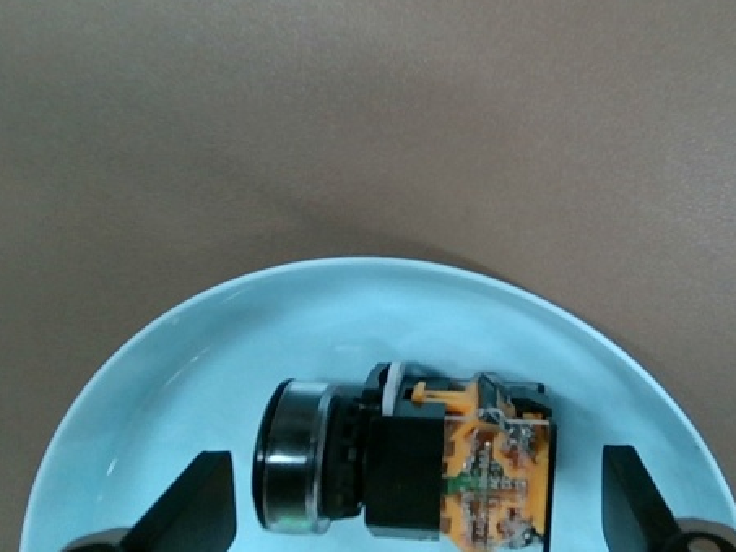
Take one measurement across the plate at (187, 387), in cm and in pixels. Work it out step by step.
True size ≈ 15.7 cm
Edge pixels: (57, 431), (696, 431)
Apparent size = 696 − 57 = 639 px
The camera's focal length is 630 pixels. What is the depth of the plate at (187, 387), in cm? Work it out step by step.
Depth = focal length × true size ÷ apparent size = 630 × 15.7 ÷ 639 = 15.5 cm
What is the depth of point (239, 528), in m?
0.175
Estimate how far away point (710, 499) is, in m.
0.152
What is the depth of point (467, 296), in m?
0.158
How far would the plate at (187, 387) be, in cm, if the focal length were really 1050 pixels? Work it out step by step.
Depth = focal length × true size ÷ apparent size = 1050 × 15.7 ÷ 639 = 25.8 cm
